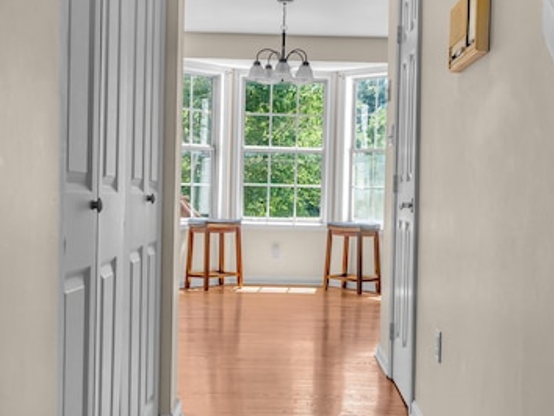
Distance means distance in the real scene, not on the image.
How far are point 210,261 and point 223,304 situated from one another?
1666 millimetres

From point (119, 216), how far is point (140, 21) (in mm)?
708

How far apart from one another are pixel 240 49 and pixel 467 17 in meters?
5.98

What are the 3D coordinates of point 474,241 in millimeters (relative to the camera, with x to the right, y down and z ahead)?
(617, 105, 2471)

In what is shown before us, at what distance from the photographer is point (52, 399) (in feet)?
5.45

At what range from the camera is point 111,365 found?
91.2 inches

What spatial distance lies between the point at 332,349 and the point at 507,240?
3.18m

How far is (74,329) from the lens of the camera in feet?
6.25

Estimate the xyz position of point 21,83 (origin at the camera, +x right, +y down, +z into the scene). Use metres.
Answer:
(-0.45, -0.22, 1.44)

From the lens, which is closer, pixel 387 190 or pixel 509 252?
pixel 509 252

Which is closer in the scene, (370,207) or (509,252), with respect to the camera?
(509,252)

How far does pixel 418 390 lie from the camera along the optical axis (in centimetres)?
343

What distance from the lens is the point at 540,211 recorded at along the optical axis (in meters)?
1.77

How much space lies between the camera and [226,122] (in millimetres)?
8866

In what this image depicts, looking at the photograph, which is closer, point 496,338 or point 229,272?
point 496,338

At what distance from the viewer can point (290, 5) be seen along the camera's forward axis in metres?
6.95

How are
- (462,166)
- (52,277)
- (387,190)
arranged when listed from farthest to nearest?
(387,190) > (462,166) > (52,277)

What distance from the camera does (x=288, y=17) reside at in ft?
24.5

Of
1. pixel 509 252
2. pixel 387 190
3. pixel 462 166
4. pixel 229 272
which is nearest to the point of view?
pixel 509 252

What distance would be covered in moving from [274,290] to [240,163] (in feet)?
5.08

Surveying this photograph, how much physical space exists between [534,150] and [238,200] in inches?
284

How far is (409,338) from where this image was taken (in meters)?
3.66

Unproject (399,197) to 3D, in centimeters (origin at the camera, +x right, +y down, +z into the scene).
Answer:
(66, -5, 426)
